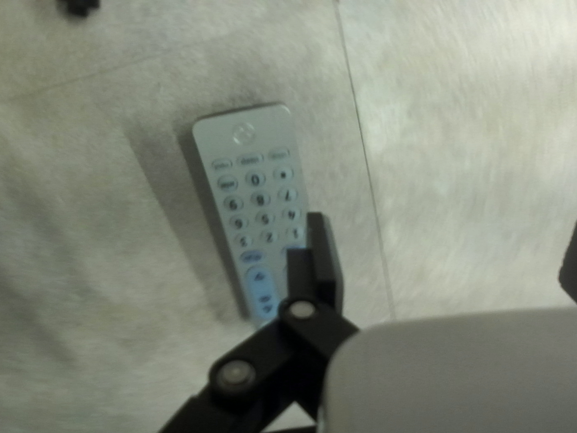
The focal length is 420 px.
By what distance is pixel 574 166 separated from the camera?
24.8cm

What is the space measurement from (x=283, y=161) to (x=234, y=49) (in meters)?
0.061

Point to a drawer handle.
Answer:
(78,6)

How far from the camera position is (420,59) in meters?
0.220

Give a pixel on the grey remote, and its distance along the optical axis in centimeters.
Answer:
(247, 184), 22.2 centimeters

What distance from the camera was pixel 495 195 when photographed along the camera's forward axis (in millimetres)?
257

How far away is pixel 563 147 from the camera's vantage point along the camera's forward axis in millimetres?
242

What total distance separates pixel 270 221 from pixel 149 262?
3.72 inches

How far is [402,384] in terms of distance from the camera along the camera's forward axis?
2.89 inches

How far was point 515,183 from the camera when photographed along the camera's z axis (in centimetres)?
25.3

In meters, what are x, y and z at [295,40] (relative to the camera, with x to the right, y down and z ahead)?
(0.003, -0.087, 0.215)

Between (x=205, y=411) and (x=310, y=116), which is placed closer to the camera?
(x=205, y=411)

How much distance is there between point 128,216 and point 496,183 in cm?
21.9

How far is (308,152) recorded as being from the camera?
0.795 ft

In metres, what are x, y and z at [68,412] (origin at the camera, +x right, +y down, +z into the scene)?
(-0.175, 0.157, 0.343)

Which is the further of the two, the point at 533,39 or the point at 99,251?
the point at 99,251

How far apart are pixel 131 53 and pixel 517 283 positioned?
0.273 metres

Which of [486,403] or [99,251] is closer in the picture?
[486,403]

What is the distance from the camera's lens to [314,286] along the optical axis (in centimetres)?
11.7
